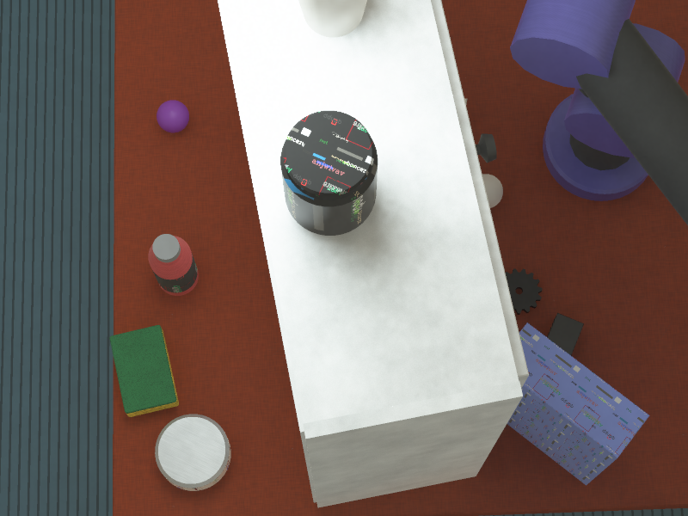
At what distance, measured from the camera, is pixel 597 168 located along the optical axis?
1843 millimetres

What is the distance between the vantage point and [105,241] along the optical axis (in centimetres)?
279.0

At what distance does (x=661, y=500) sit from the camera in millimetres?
1773

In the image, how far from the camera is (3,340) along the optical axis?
8.992 ft

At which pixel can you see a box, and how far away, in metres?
(572, 410), 1.581 metres

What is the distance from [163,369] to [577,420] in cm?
49.5

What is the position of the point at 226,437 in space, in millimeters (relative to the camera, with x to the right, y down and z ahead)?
(-134, 205, 1763)

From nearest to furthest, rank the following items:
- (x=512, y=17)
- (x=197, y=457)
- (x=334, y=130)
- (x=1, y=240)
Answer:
(x=334, y=130) < (x=197, y=457) < (x=512, y=17) < (x=1, y=240)

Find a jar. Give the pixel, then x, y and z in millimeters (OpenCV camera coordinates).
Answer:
(329,173), at (-11, -68, 1236)

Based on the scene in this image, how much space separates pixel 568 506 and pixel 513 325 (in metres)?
0.511

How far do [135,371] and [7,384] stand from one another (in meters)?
1.003

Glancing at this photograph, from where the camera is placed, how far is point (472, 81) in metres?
1.914

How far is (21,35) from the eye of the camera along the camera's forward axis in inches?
114.14

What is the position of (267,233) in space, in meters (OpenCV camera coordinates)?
(-0.067, -0.021, 1.336)

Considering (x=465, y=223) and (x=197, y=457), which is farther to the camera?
(x=197, y=457)

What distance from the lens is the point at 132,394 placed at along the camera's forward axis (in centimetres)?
177.7

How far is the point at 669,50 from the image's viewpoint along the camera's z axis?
1.673 meters

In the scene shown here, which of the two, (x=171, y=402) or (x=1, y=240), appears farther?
(x=1, y=240)

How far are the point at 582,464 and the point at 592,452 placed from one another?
0.264 feet
